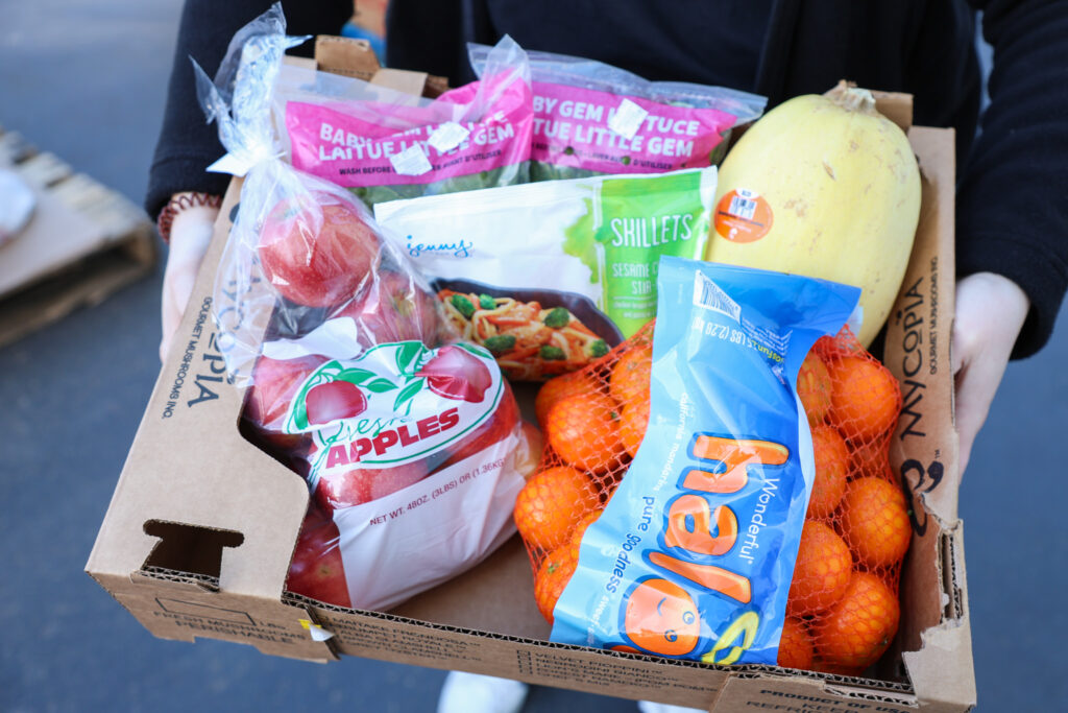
Actual length of the bag of red apples located at column 355, row 371, please.
roughly 0.349 meters
Can you estimate how wide the red apple located at column 316, row 250 actually is?
roughly 0.075 meters
Estimate the mesh bag of mandarin oranges located at column 723, row 483's real width, not how big it looks in the image.
roughly 0.223 meters
Depth reading at the mesh bag of mandarin oranges located at column 723, row 483?
roughly 0.513 meters
How far apart, point to point, are the red apple located at column 316, row 250 and the clear plastic bag located at column 622, row 119?
roughly 0.226 meters
